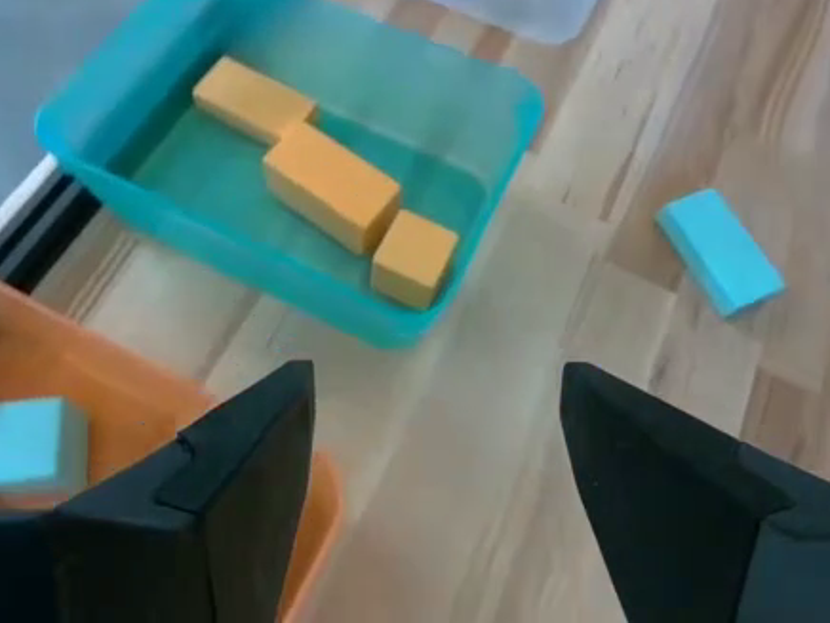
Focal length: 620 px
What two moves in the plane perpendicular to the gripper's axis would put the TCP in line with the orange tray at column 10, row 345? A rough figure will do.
The in-plane displacement from the gripper axis to the orange tray at column 10, row 345 amounts to 18 centimetres left and 6 centimetres down.
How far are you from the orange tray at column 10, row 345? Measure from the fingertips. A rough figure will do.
The gap between the jaw tips and the orange tray at column 10, row 345 is about 24 centimetres.
